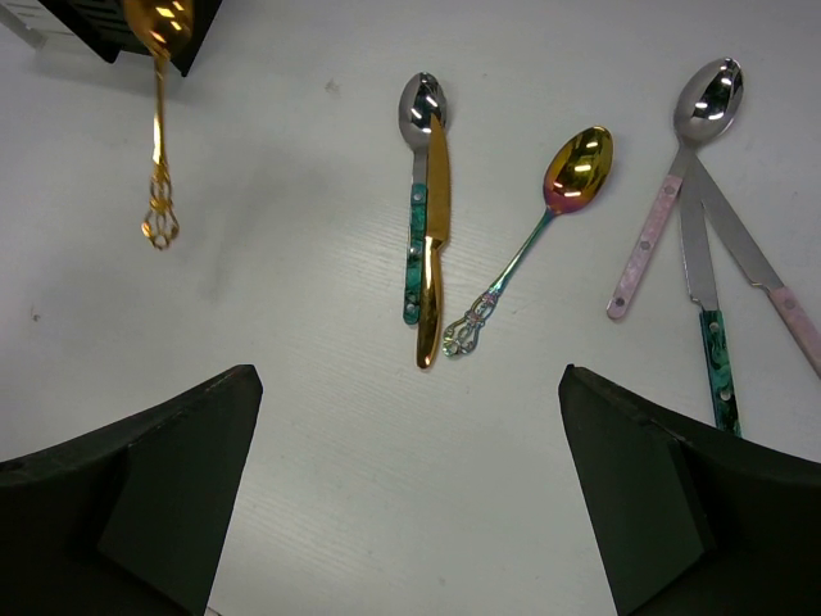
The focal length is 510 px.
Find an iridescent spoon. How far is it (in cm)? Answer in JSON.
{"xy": [580, 167], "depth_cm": 36.8}
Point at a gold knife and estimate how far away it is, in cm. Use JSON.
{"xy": [438, 231], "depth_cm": 40.3}
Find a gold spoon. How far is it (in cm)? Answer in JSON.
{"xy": [160, 25], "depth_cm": 34.2}
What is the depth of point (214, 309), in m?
0.435
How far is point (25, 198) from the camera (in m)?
0.519
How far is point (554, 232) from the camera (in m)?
0.387
